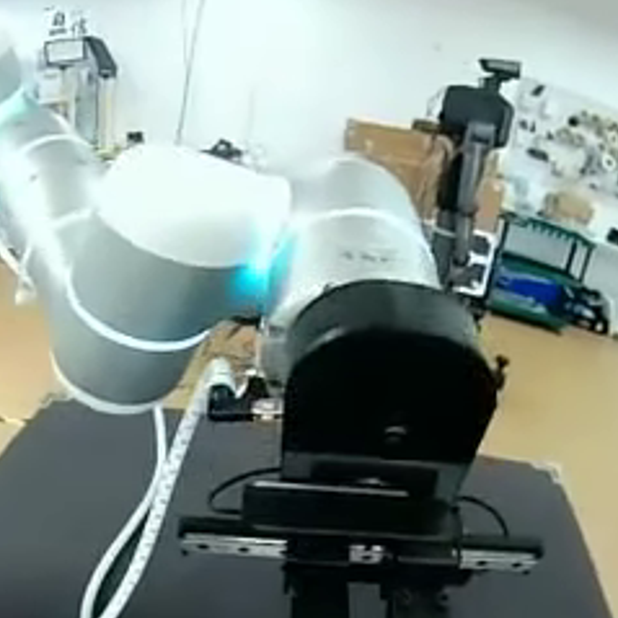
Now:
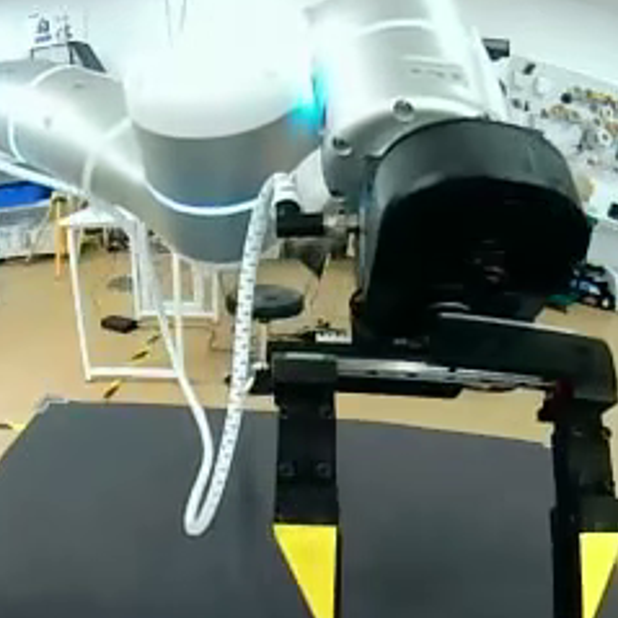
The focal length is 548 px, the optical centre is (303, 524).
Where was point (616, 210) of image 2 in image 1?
[615, 235]
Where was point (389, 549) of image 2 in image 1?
hidden
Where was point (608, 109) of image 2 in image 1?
[614, 135]
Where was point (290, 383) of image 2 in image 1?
moved
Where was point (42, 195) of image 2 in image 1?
hidden
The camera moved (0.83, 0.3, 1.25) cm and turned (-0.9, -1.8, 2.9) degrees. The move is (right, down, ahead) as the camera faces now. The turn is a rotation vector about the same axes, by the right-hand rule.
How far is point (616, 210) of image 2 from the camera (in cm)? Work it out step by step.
Same point in image 1: (615, 235)
Lens distortion: too large to triangulate
Estimated depth ≈ 338.8 cm
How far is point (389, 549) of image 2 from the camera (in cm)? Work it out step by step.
Same point in image 1: hidden, so can't triangulate
Estimated depth ≈ 49.6 cm
